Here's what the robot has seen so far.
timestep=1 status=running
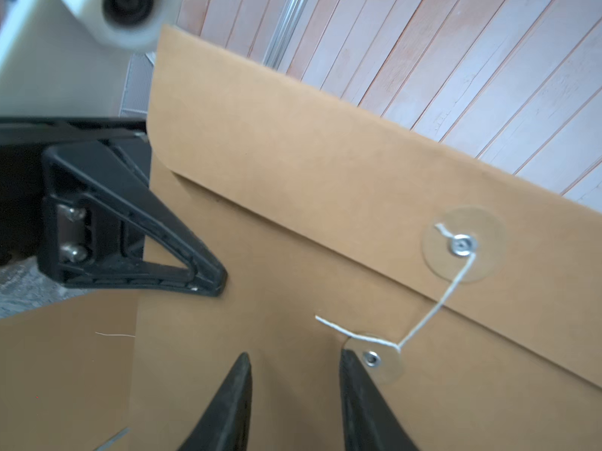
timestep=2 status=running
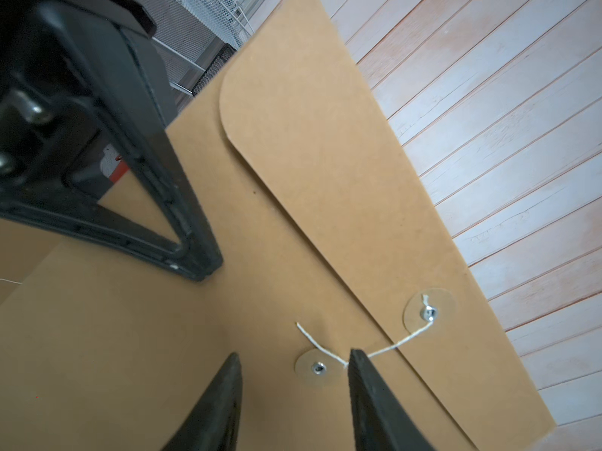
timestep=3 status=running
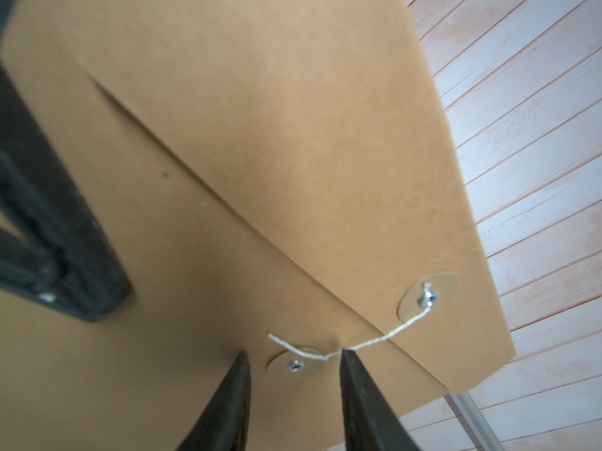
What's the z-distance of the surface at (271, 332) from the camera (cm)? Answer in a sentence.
The camera is separated from the surface at (271, 332) by 8.8 centimeters.
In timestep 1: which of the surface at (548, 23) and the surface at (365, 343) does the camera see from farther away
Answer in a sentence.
When the surface at (548, 23) and the surface at (365, 343) are compared by camera distance, the farther is the surface at (548, 23).
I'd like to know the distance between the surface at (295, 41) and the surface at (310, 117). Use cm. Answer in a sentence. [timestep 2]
The vector from the surface at (295, 41) to the surface at (310, 117) has a length of 1.9 centimeters.
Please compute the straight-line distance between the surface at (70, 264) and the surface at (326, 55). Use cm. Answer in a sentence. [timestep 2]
The 3D distance between the surface at (70, 264) and the surface at (326, 55) comes to 11.8 centimeters.
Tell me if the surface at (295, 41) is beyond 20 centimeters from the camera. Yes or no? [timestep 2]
No.
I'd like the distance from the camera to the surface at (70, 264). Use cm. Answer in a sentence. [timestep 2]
The surface at (70, 264) lies at roughly 9.8 centimeters from the camera.
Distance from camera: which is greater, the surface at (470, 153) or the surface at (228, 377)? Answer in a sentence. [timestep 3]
Given the surface at (470, 153) and the surface at (228, 377), the farther one from the lens is the surface at (470, 153).
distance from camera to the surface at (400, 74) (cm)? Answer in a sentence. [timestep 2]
Along the camera's viewing axis, the surface at (400, 74) is 56.8 centimeters out.
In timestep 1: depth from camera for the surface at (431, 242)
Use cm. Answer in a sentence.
The camera sees the surface at (431, 242) at a depth of 8.3 centimeters.
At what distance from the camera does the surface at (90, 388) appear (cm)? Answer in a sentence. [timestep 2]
The distance from the camera to the surface at (90, 388) is 12.6 centimeters.
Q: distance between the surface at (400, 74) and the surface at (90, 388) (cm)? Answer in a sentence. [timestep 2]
From the surface at (400, 74) to the surface at (90, 388) it is 68.0 centimeters.
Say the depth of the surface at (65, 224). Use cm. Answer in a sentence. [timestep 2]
From where the picture was taken, the surface at (65, 224) is about 8.3 centimeters away.
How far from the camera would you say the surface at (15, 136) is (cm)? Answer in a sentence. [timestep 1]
The surface at (15, 136) sits 9.0 centimeters from the camera.
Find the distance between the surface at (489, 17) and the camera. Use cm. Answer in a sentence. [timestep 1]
As far as I can tell, the surface at (489, 17) is 48.8 centimeters from the camera.
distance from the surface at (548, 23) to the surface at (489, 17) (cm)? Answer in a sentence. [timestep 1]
The surface at (548, 23) and the surface at (489, 17) sit about 9.3 centimeters from each other.
